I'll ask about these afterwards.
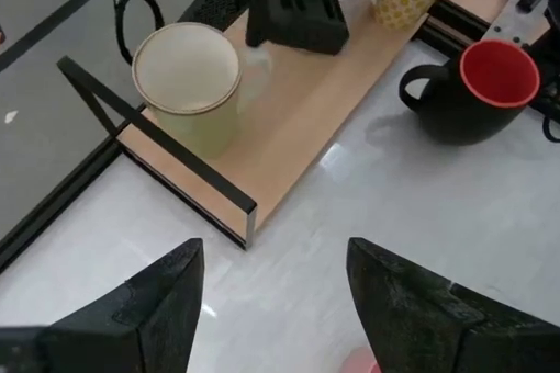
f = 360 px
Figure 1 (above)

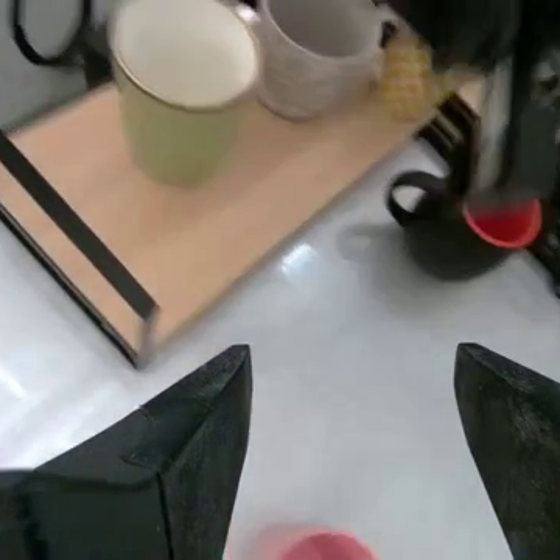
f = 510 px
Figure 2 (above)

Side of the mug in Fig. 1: right.
